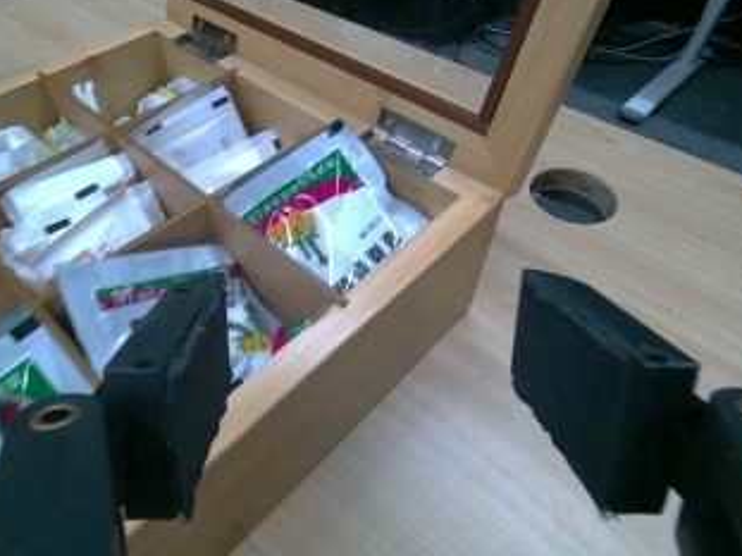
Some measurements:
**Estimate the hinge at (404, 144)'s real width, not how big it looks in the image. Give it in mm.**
19 millimeters

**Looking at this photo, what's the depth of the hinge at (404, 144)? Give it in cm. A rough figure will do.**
22 centimeters

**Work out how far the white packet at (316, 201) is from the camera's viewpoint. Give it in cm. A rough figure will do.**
22 centimeters

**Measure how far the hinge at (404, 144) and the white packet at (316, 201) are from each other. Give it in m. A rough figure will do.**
0.04 meters

